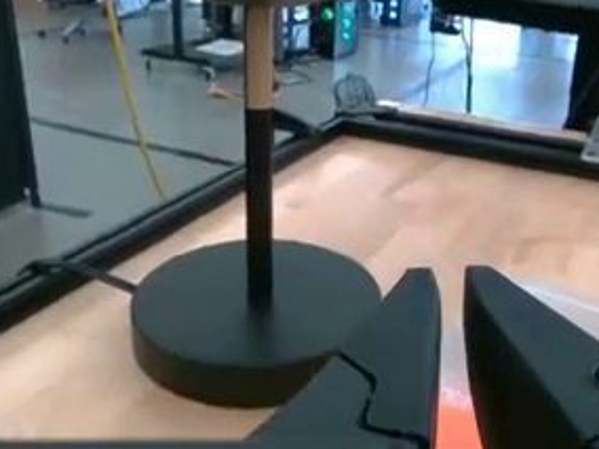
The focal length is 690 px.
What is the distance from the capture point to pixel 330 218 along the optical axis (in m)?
0.60

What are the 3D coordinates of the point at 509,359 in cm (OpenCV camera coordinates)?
(2.5, 1.6, 7.9)

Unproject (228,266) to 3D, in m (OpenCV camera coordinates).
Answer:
(-0.045, 0.027, 0.461)

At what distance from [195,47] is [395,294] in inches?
204.06

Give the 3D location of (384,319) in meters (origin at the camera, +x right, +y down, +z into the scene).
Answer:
(0.011, 0.012, 0.086)

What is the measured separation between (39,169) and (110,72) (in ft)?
6.05

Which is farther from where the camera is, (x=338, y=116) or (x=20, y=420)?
(x=338, y=116)

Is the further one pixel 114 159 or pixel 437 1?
pixel 114 159

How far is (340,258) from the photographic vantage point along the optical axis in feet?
1.55

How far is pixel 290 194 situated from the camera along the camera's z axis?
0.65 meters

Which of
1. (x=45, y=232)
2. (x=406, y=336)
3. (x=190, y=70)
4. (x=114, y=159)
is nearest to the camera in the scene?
(x=406, y=336)

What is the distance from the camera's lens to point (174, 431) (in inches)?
14.22

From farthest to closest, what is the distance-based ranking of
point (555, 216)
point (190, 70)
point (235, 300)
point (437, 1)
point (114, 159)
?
1. point (190, 70)
2. point (114, 159)
3. point (437, 1)
4. point (555, 216)
5. point (235, 300)

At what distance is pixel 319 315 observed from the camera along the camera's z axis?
0.41 meters

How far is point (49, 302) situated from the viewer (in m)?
0.47

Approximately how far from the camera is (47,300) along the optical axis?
1.539 ft

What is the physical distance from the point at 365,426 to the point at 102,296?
17.32 inches

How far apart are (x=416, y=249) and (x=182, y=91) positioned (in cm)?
406.6

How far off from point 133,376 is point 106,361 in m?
0.02

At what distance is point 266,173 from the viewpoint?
1.297 ft

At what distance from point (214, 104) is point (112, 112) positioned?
58.3 centimetres

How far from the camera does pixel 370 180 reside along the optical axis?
26.97 inches

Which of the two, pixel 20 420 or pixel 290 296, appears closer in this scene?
pixel 20 420
